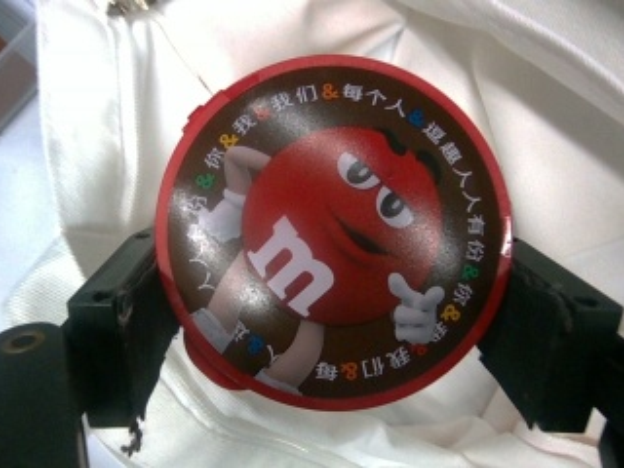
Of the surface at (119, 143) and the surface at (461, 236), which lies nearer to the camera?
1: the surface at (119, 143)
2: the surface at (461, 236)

2: the surface at (461, 236)

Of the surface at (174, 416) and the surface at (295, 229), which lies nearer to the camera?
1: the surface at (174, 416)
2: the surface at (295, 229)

2: the surface at (295, 229)

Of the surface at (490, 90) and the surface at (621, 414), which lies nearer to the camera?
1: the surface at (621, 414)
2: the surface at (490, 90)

1: the surface at (621, 414)

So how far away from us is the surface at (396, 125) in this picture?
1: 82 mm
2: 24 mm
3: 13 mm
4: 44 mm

1: 82 mm

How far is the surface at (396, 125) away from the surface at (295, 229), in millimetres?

27 mm.

